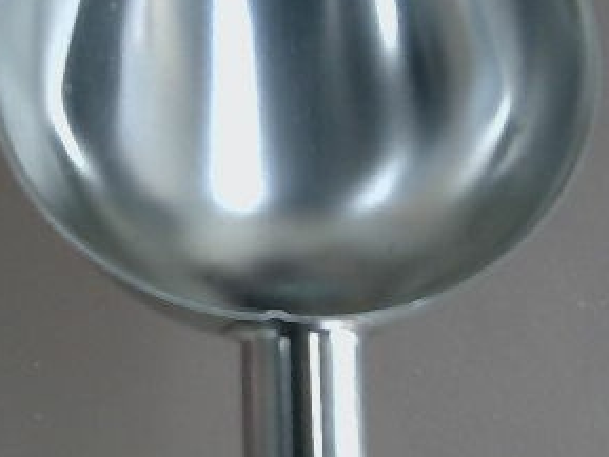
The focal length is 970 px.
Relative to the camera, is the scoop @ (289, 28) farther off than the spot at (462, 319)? no
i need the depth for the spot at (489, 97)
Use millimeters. approximately 151 millimeters
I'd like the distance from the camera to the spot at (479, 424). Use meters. approximately 0.393 meters
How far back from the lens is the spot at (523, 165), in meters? approximately 0.151 meters
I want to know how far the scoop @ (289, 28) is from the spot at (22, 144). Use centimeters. approximately 4.3 centimeters
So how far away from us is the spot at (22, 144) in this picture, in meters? approximately 0.143 meters
